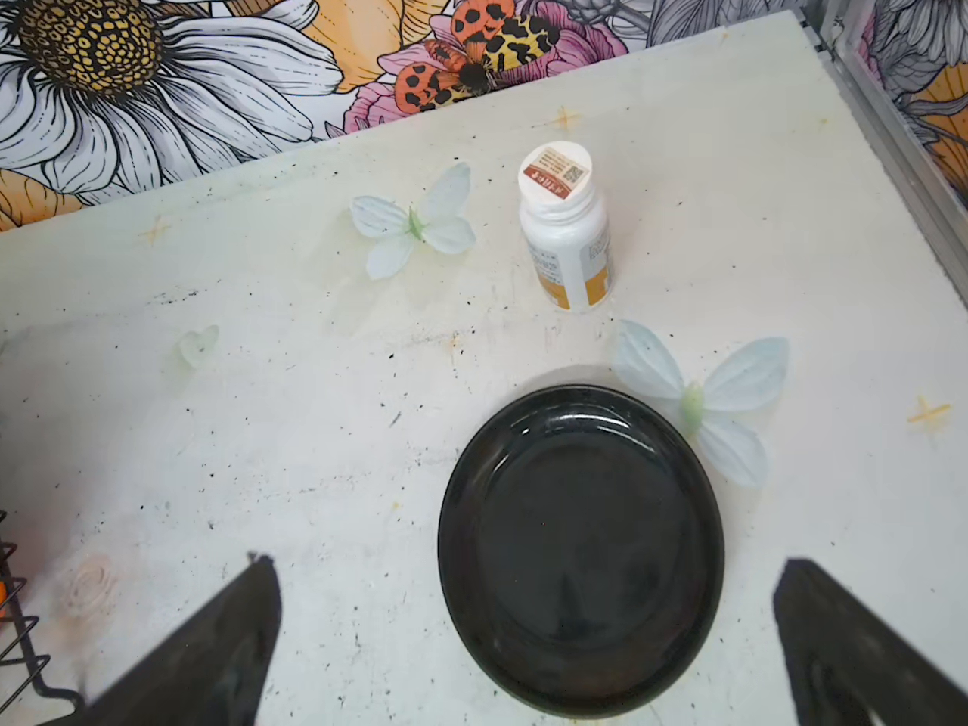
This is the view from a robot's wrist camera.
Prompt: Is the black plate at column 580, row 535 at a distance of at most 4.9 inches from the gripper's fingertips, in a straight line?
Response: no

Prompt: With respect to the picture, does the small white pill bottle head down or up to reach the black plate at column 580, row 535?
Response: down

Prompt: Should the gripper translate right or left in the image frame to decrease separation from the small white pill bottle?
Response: right

